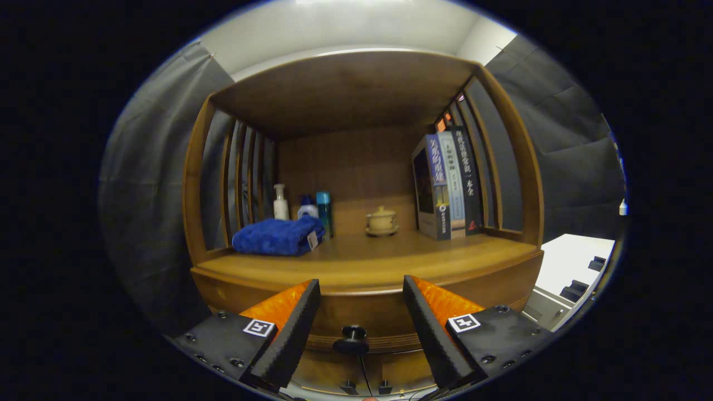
The distance from the camera to the point at <343, 274> is 8.8 in.
The point at <317, 137> lies at a distance from the point at <410, 196> of about 16.5 in.
The distance between the lens and the point at <360, 208> is 24.2 in.
The range from the camera to the point at <268, 109> is 16.0 in.
